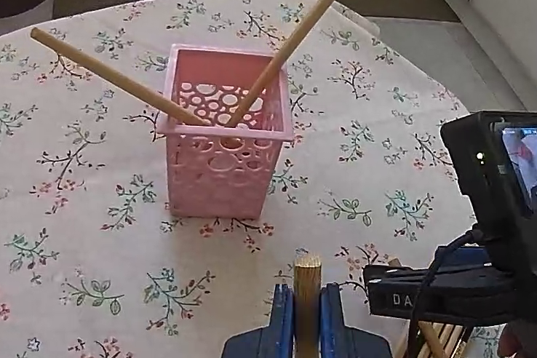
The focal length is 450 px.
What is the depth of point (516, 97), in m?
0.984
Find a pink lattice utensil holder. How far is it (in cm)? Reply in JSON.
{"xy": [219, 168], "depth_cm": 27.2}
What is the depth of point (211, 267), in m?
0.304
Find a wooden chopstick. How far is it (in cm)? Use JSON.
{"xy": [271, 69], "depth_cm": 27.7}
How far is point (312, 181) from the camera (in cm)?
36.6
